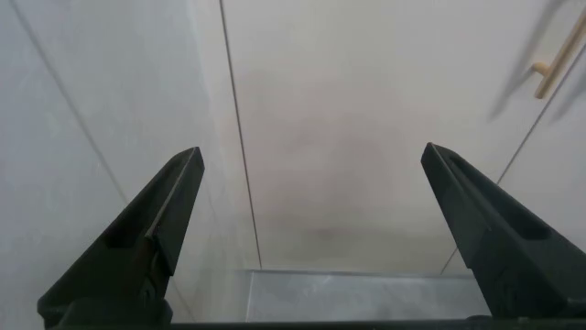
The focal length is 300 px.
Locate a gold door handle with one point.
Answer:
(557,60)

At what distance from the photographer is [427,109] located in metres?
0.504

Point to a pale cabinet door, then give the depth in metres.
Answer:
[366, 138], 0.543 metres

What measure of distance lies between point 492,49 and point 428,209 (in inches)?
14.57

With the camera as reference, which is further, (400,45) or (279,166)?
(279,166)

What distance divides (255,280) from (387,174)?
0.497 m

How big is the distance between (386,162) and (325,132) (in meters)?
0.145

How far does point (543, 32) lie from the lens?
414mm

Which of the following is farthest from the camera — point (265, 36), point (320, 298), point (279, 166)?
point (320, 298)

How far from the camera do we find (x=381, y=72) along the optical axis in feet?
1.511

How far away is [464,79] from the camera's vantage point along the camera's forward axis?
0.467 meters

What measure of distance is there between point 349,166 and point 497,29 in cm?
31.4

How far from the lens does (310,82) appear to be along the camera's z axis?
47.2 cm

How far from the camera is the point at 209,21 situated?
412 mm

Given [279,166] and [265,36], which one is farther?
[279,166]

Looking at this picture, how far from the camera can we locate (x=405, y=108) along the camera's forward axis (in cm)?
50.3

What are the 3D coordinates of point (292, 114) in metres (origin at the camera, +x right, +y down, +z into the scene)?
(0.001, -0.096, 0.513)

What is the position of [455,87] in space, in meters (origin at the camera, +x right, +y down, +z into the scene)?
(0.264, -0.133, 0.476)

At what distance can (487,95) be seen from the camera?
0.482 m
